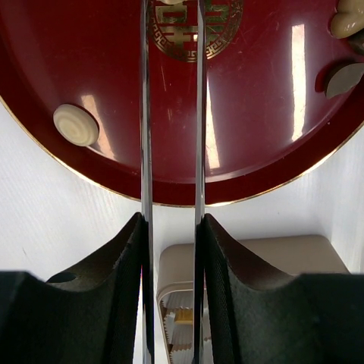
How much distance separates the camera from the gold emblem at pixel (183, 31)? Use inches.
Approx. 8 in
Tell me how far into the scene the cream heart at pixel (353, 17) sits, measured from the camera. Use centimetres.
Approx. 20 cm
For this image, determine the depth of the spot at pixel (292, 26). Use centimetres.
Approx. 21 cm
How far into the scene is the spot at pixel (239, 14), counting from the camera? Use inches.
Approx. 8 in
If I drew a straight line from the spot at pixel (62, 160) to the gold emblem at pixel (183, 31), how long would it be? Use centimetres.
Approx. 13 cm
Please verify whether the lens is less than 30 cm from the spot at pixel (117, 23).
Yep
